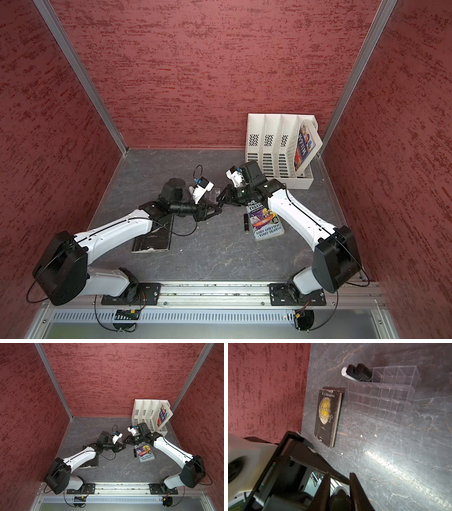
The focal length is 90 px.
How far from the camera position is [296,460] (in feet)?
0.389

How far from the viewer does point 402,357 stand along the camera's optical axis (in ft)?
0.703

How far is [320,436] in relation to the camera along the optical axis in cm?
44.9

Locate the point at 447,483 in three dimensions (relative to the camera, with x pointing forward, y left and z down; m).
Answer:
(0.176, -0.195, 0.095)

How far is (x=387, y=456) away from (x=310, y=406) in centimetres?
46.5

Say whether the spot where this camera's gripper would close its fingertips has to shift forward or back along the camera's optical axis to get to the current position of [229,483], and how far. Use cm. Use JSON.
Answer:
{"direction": "back", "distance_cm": 3.0}

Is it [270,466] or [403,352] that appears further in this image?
[403,352]

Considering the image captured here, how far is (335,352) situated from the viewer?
1.229 feet

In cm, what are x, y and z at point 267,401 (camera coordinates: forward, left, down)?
(52.4, 41.1, -13.5)

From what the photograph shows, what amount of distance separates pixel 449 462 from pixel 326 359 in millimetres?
491

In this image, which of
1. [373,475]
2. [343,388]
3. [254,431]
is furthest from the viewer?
[254,431]

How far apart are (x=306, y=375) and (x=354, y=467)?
59.9cm

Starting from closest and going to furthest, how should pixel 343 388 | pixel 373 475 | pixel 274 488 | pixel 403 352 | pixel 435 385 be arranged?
pixel 274 488
pixel 435 385
pixel 403 352
pixel 373 475
pixel 343 388

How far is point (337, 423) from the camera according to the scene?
0.375 m

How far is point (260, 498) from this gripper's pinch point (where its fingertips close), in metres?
0.089

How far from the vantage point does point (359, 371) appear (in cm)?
18.3

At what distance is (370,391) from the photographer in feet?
0.896

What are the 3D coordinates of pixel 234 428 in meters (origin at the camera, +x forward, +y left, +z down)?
(0.472, 0.539, 0.008)

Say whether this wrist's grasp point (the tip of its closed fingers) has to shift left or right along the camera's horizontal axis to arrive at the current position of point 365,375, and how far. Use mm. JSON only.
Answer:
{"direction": "right", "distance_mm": 54}

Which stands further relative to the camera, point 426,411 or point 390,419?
point 390,419

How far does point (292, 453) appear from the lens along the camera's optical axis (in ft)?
0.397

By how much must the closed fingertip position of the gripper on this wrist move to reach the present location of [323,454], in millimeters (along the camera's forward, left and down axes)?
(368, 78, 74)

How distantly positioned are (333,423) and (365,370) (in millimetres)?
220

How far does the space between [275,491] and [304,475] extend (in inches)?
1.73

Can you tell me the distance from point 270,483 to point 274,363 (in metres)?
0.598

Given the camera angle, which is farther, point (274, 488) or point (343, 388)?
point (343, 388)

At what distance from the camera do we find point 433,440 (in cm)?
18.6
